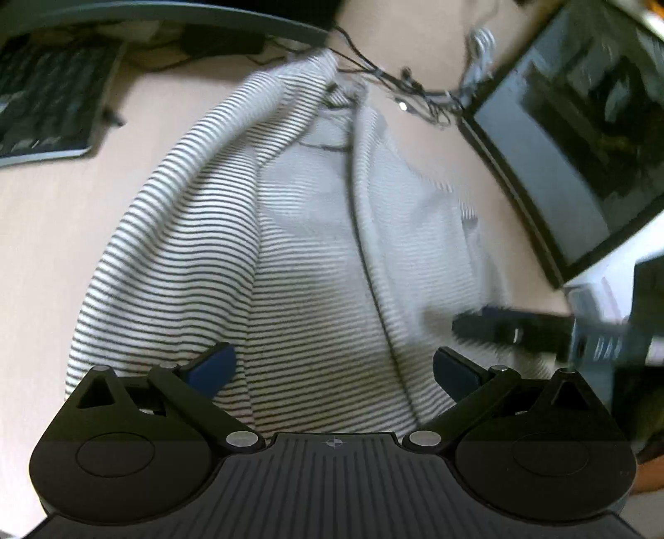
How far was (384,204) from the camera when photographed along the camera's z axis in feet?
0.828

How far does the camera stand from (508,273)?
0.332 metres

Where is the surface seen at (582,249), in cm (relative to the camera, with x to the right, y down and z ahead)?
(32.5, -3.2, 30.7)

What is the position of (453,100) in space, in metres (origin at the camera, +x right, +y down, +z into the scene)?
(0.226, -0.320, 0.483)

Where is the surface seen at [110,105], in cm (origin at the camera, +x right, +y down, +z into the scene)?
(-21.0, -16.2, 21.0)

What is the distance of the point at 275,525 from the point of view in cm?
3.7

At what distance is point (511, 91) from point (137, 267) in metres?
0.549

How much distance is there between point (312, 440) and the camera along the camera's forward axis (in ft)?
0.200

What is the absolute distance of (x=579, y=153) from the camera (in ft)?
0.987

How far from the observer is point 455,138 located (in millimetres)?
464

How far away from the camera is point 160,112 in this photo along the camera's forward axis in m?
0.231

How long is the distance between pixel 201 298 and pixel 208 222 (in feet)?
0.131

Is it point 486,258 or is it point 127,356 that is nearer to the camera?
point 127,356

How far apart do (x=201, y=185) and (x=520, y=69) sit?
514mm

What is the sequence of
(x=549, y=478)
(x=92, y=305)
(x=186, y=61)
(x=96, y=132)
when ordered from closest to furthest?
(x=549, y=478), (x=92, y=305), (x=96, y=132), (x=186, y=61)

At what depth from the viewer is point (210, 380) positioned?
0.110 m

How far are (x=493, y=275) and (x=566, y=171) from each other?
9.25 inches

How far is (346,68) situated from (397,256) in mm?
345

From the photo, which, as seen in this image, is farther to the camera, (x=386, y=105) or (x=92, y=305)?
(x=386, y=105)

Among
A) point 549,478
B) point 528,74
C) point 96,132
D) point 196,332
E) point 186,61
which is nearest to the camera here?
point 549,478

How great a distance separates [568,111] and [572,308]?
0.967ft

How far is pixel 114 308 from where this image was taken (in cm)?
11.4

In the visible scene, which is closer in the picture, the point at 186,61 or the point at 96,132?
the point at 96,132
